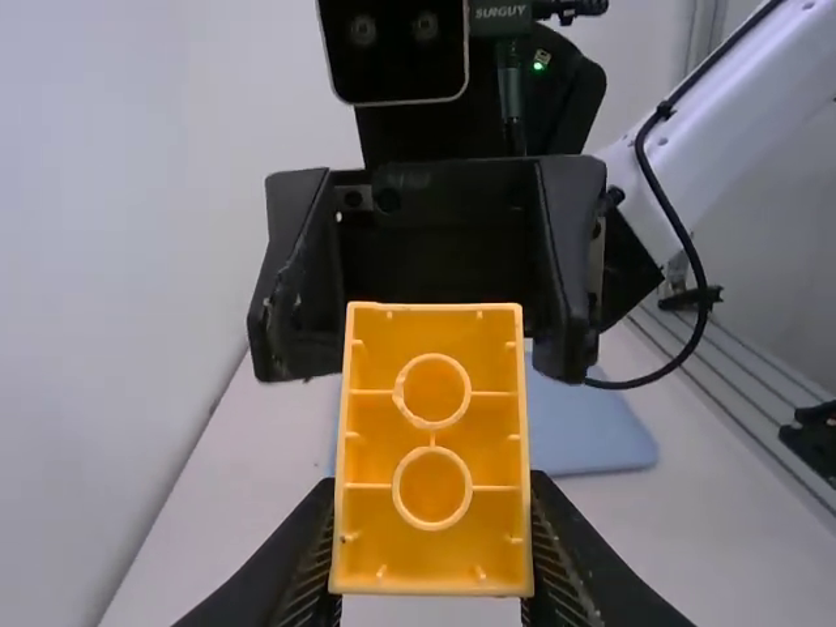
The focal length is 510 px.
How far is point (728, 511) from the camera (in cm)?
51.2
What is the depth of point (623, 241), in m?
0.264
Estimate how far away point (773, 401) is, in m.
0.659
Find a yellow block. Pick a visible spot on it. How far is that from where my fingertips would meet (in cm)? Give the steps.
Where the fingertips would meet: at (431, 503), depth ~ 9.5 cm
Yellow block: at (434, 490), depth ~ 8.5 cm
Forward = object depth - fingertip depth = 8.5 - 9.5 = -1.0 cm
Right of the fingertips ~ 0.0 cm
Down from the fingertips ~ -0.6 cm
Straight-line distance = sqrt(forward**2 + right**2 + down**2) = sqrt((-1.0)**2 + 0.0**2 + (-0.6)**2) = 1.2 cm
